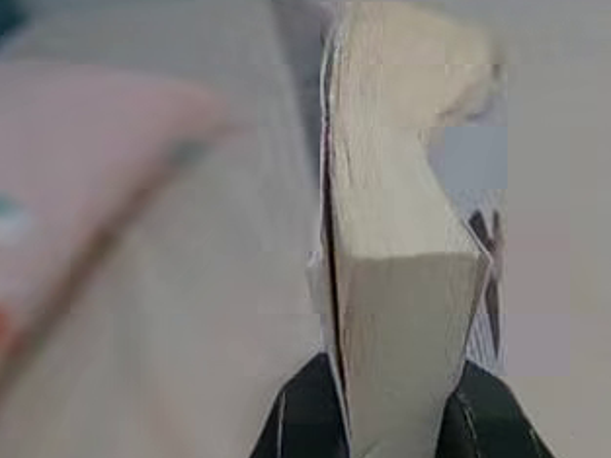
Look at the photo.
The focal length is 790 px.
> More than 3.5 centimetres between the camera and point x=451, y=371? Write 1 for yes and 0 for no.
1
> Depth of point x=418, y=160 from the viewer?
Close to 9.3 centimetres.
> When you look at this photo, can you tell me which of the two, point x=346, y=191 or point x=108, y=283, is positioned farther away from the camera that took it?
point x=108, y=283
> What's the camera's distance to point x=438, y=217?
The depth is 8.1 centimetres.
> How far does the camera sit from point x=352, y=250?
7.6 centimetres, roughly.
